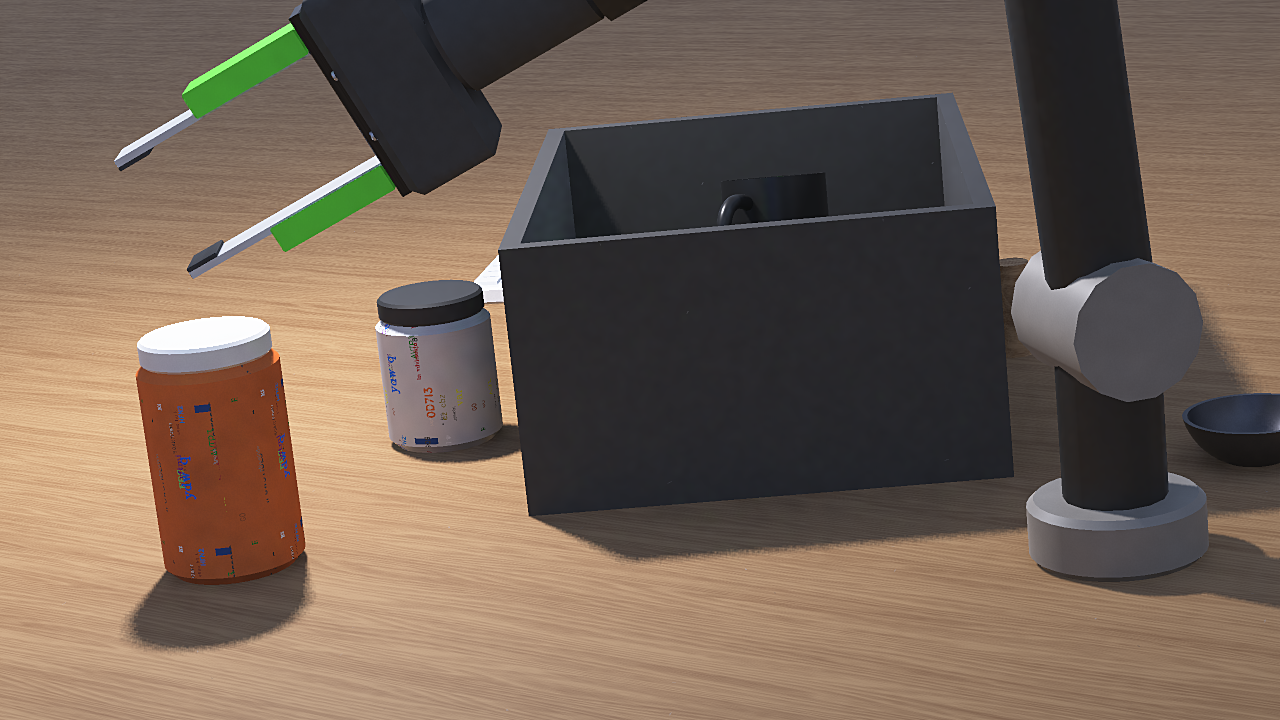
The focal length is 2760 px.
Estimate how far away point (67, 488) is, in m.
1.871
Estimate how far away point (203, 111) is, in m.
1.317
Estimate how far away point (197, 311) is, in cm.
234.5
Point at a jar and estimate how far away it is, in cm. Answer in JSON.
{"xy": [438, 366], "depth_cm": 184.3}
